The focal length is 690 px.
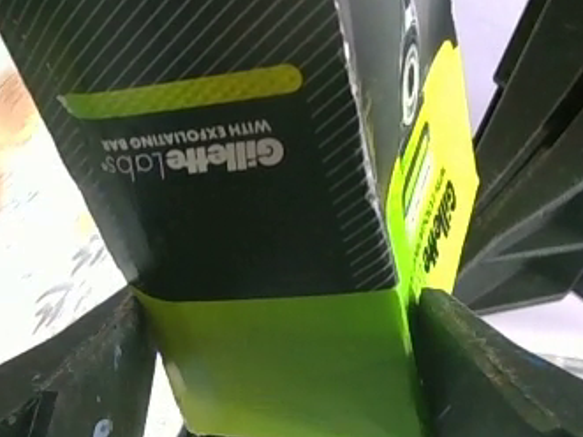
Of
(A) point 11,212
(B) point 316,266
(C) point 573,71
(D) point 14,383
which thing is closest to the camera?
(D) point 14,383

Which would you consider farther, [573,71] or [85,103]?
[573,71]

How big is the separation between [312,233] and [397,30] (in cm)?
3.7

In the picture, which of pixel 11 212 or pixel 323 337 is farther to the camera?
pixel 11 212

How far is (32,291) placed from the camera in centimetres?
29.4

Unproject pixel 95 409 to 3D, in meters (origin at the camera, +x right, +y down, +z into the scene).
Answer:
(-0.029, 0.028, 0.101)

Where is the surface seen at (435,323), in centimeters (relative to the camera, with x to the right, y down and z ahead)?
(2.6, 1.9, 12.6)

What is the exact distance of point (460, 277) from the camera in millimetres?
198

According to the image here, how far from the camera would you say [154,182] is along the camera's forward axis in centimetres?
11.2

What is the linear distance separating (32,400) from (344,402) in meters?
0.069

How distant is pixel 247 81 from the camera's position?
0.098 metres

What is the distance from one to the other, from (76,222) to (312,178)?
23.6 centimetres

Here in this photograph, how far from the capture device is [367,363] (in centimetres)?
12.8

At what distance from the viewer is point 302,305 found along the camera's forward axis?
4.84 inches

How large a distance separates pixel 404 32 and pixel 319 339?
0.185 feet

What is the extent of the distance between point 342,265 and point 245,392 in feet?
0.136

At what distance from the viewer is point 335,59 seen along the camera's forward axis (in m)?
0.093

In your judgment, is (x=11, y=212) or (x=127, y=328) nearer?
(x=127, y=328)

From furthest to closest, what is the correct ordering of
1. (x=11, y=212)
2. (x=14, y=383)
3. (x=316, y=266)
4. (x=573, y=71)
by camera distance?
(x=11, y=212) → (x=573, y=71) → (x=316, y=266) → (x=14, y=383)

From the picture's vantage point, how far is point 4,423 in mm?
75

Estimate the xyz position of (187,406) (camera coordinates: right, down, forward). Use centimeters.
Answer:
(-2.2, 4.0, 14.8)

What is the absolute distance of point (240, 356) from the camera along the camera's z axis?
0.135m

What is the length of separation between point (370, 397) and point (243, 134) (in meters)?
0.060
